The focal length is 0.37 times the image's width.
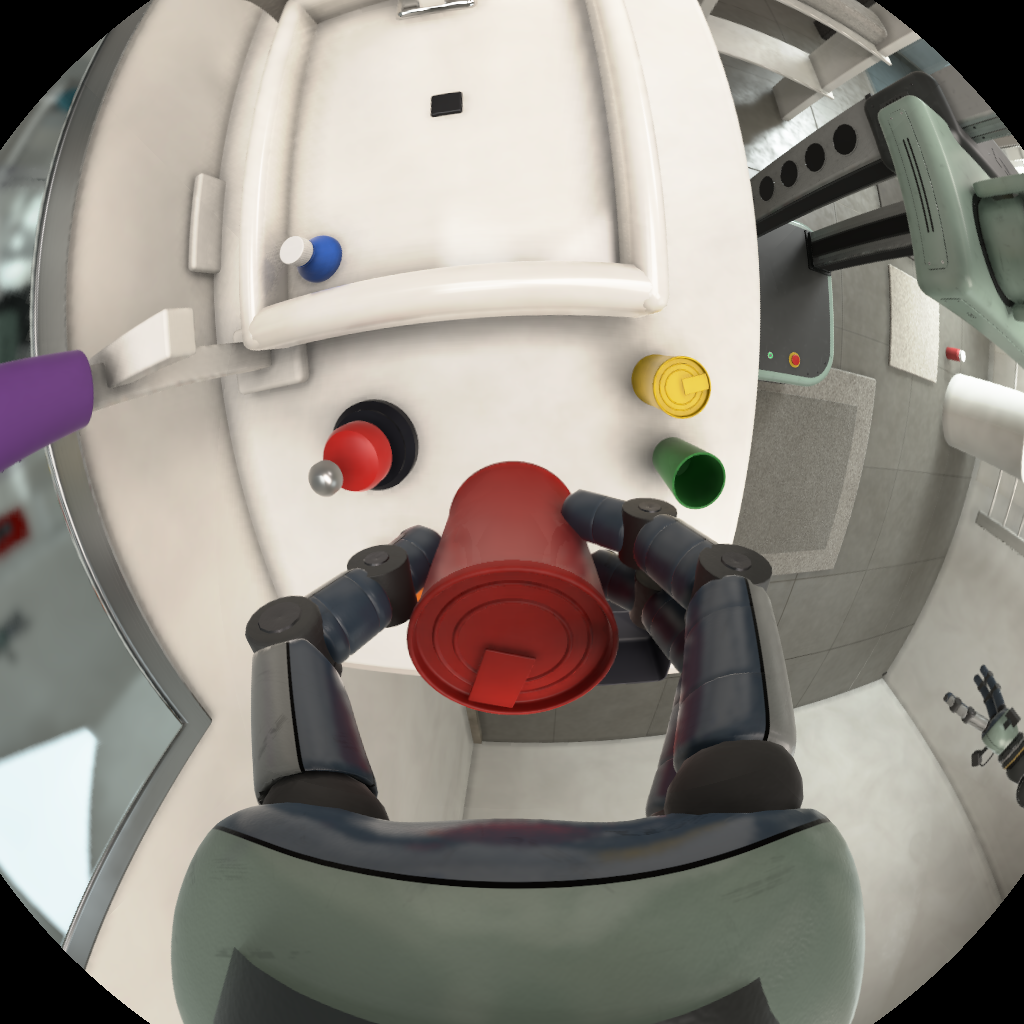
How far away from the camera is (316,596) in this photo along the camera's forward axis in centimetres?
8.6

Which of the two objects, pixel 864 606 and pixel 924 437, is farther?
pixel 864 606

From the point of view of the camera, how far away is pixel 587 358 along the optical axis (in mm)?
344

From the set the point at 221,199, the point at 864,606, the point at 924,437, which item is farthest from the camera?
the point at 864,606

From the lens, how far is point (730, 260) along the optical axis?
285 millimetres

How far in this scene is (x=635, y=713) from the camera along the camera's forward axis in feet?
6.26

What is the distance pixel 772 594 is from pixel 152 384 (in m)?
2.12

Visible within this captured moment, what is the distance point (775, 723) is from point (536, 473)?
0.391ft

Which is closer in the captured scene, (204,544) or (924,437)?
(204,544)

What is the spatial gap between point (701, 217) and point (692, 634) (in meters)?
0.42

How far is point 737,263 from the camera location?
0.29 metres

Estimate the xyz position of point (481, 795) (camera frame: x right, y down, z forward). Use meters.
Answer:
(-0.173, 1.612, 1.724)

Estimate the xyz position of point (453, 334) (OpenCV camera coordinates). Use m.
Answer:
(-0.058, -0.175, 0.341)

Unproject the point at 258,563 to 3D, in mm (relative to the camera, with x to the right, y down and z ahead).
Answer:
(-364, 74, 455)

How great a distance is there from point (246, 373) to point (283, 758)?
1.453 ft

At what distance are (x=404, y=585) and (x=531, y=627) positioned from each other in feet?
0.12

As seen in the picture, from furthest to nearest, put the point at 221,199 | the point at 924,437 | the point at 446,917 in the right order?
the point at 924,437 → the point at 221,199 → the point at 446,917

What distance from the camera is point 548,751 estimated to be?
6.555 ft

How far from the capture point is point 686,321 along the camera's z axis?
32.0 centimetres

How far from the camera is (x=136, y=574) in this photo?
24.2 cm

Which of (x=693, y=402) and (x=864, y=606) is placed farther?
(x=864, y=606)

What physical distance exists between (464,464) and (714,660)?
0.36 m

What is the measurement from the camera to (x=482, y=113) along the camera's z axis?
203mm
